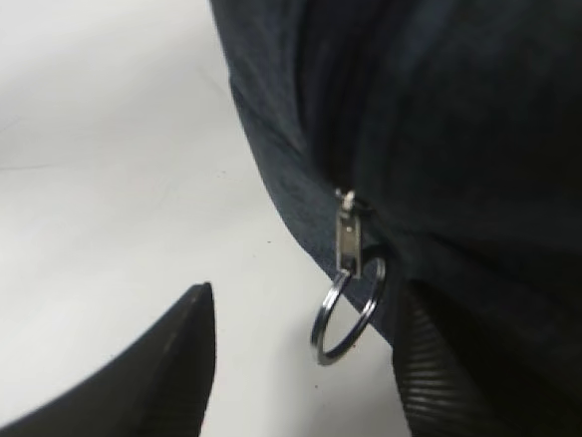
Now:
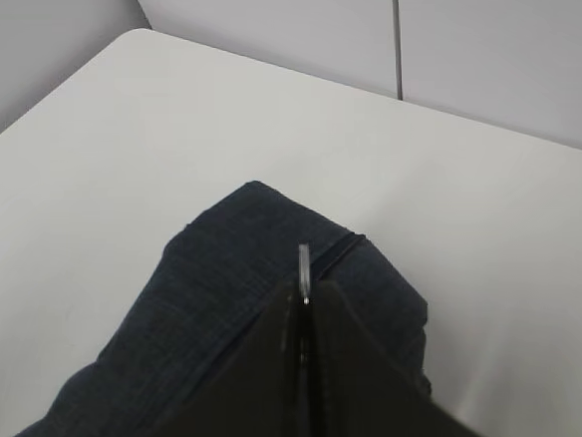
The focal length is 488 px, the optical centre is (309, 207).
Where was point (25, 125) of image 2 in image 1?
out of view
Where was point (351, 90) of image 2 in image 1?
out of view
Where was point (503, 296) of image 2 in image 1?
out of view
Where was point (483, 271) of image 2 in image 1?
out of view
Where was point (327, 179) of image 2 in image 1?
out of view
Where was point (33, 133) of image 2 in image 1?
out of view
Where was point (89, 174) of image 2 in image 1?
out of view
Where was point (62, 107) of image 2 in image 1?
out of view
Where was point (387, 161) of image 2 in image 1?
out of view
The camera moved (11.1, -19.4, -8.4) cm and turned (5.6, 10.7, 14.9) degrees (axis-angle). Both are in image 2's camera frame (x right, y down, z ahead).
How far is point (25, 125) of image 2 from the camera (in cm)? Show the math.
In image 1: out of view, so can't triangulate
Estimated depth ≈ 59.7 cm
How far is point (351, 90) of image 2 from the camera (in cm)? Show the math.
In image 1: out of view, so can't triangulate
Estimated depth ≈ 50.3 cm
